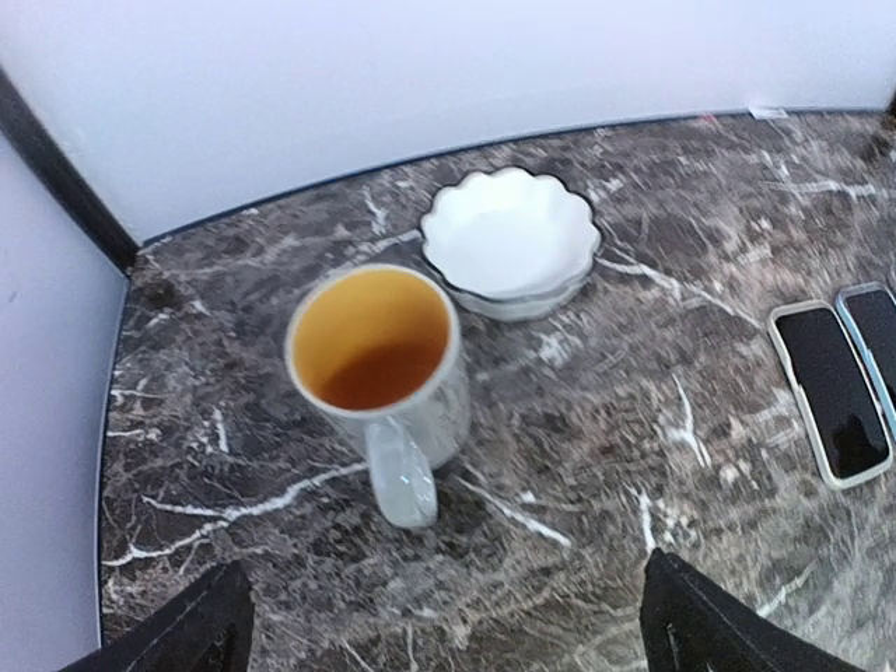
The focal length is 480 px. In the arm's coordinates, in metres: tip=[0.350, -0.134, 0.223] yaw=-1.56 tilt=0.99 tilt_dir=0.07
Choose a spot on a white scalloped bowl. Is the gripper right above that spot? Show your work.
White scalloped bowl: pixel (511, 245)
Going straight down, the gripper lands at: (478, 604)
Error right in the image ≈ 0.041 m
Error up in the image ≈ 0.271 m
Image right, in the arm's axes = (cos(yaw), sin(yaw)) = (cos(-1.56), sin(-1.56)) = (0.011, -1.000)
Image up, in the arm's axes = (-sin(yaw), cos(yaw)) = (1.000, 0.011)
Move = error right · image right + error up · image up = 0.041 · (0.011, -1.000) + 0.271 · (1.000, 0.011) = (0.271, -0.038) m
Goal = tip + move = (0.350, -0.134) + (0.271, -0.038) = (0.621, -0.172) m
Distance to move = √(0.271² + (-0.038)²) = 0.274 m
Lined up (within 0.02 m)? 0.274 ≥ 0.02, so no
